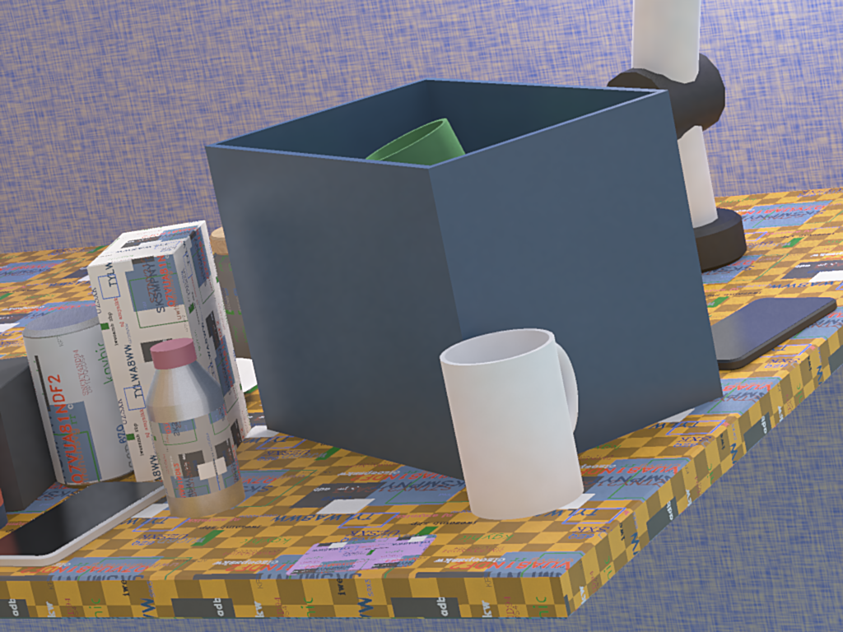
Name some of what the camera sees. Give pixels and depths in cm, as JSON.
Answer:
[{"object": "box", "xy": [155, 309], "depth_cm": 206.4}, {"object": "phone", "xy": [765, 327], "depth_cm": 214.2}]

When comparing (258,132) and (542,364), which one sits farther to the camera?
(258,132)

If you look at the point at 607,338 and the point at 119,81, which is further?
the point at 119,81

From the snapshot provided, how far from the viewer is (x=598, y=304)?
1.956 meters

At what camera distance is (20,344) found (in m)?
2.613

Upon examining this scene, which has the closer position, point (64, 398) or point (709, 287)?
point (64, 398)

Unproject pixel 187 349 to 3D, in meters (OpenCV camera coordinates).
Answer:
(-0.160, 0.023, 1.980)

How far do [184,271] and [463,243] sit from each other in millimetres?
267

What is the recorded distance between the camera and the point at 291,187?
203.1 centimetres

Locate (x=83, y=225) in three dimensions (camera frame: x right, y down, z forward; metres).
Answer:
(-0.347, -0.093, 2.980)

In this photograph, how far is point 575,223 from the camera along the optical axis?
1940 mm

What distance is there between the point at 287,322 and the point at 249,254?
6.0 cm

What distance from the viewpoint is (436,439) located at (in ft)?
6.451

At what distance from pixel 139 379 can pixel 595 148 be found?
15.02 inches

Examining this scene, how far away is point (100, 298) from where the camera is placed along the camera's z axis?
2.068 meters

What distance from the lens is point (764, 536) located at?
106.93 inches

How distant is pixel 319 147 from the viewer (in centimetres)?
216.8

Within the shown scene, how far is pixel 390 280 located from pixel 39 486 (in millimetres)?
341
